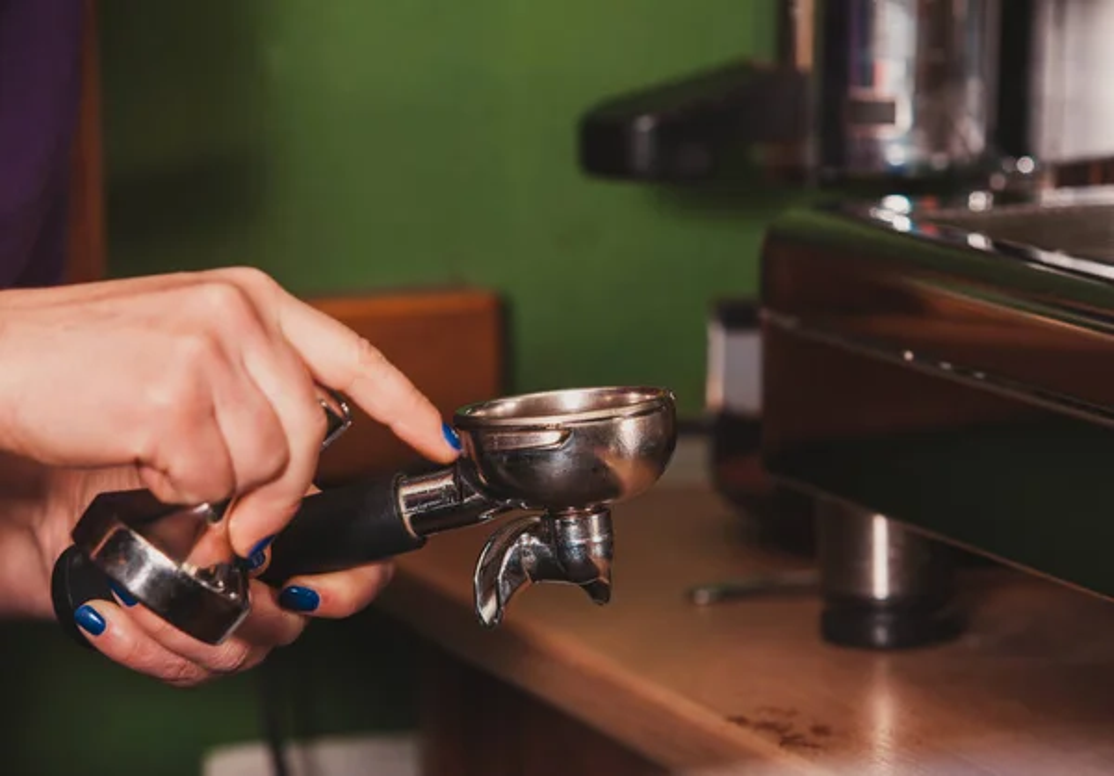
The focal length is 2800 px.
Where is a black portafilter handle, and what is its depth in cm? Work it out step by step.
Location: (292, 550)
Opposite edges: (54, 598), (403, 517)
Size in pixels = sqrt((403 - 54)^2 + (598 - 517)^2) = 358 px
Real size: about 12.0 cm
Depth = focal length * real size / size in pixels = 2800 * 12.0 / 358 = 93.9 cm
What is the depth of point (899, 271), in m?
1.047
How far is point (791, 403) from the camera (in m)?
1.113
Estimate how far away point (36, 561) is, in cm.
106.7
